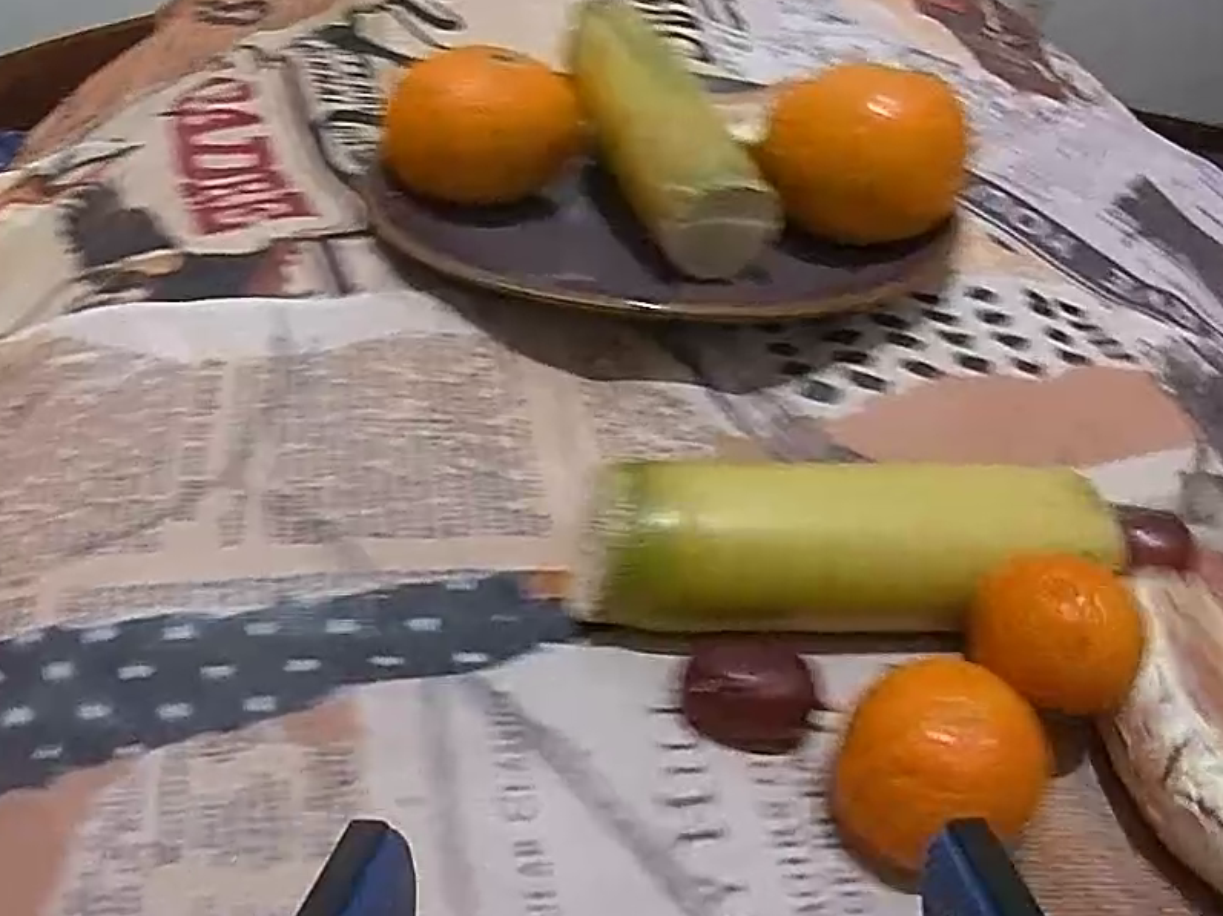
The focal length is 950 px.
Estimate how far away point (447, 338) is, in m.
0.230
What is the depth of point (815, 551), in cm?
17.5
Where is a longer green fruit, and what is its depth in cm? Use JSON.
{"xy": [849, 546], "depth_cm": 17.6}
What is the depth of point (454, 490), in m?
0.203
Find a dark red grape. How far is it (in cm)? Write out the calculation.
Location: (749, 692)
Edges: (680, 694), (821, 699)
Size in the image = √((821 - 680)² + (699 - 694)²) = 141 px
Actual size ≈ 2.5 cm
Distance from the camera = focal length · actual size / size in the image = 950 · 2.5 / 141 = 16.8 cm
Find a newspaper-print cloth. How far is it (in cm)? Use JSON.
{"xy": [304, 464], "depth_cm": 19.9}
